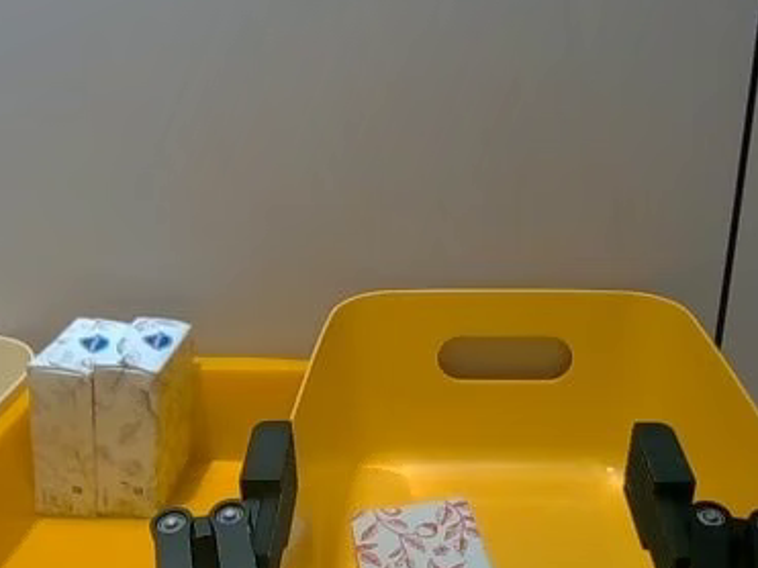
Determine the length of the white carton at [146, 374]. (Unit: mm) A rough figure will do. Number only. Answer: 113
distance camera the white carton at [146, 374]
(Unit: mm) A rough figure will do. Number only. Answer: 422
